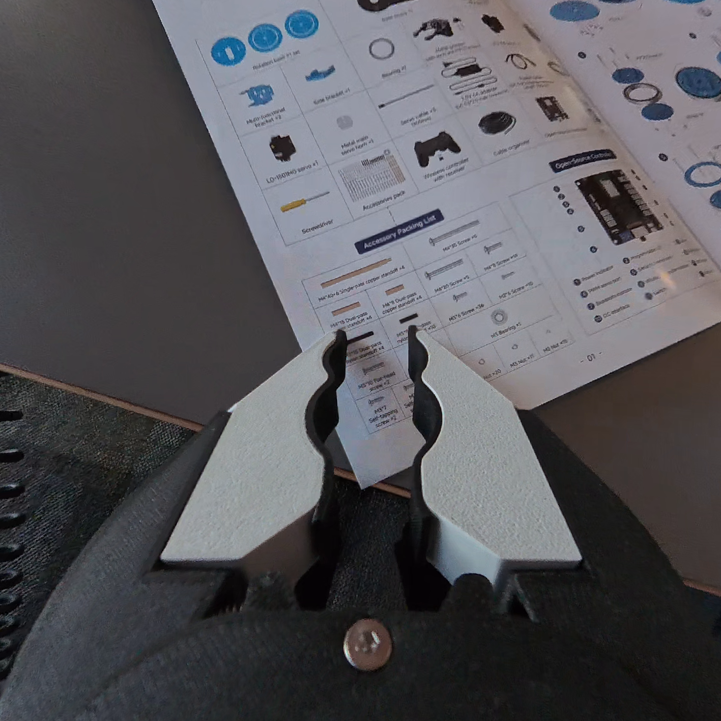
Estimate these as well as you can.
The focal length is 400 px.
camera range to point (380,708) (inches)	1.7
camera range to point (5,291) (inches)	6.0
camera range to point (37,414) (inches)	34.3
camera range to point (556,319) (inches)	6.4
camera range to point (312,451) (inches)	3.3
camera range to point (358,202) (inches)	6.7
